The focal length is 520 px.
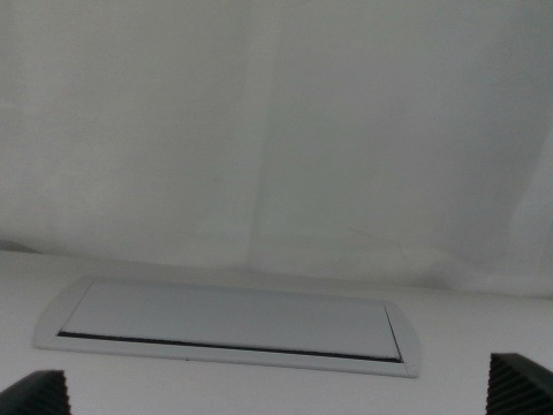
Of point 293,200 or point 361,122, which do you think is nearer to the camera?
point 361,122

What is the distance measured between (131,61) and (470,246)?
39.9cm

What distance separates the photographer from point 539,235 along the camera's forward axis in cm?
56.5

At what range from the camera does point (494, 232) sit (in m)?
0.564

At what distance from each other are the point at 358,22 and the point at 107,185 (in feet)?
0.979

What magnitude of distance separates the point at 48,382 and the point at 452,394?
39.1 centimetres

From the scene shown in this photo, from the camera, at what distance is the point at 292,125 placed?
20.15 inches

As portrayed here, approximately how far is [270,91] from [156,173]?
0.146m

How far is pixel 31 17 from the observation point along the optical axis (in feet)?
1.567

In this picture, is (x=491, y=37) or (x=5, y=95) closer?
(x=491, y=37)

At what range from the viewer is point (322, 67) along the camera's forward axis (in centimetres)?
48.7

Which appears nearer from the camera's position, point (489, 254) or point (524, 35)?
point (524, 35)

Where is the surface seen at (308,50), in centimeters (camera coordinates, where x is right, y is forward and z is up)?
(2.9, 48.0, 14.5)

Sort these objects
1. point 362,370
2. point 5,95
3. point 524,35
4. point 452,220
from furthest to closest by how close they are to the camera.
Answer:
point 452,220 > point 5,95 > point 524,35 > point 362,370

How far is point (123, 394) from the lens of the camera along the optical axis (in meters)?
0.392

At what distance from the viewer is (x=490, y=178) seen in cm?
53.7

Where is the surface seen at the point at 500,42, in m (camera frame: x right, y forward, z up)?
(0.207, 0.478, 0.153)

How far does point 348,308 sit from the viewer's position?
20.69 inches

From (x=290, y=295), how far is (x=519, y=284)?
0.878 feet

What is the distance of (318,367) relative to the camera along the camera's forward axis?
439 millimetres

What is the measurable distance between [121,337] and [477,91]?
0.397 m

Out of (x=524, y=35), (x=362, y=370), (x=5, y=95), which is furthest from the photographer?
(x=5, y=95)

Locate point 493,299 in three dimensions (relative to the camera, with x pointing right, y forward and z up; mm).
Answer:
(242, 577, -102)
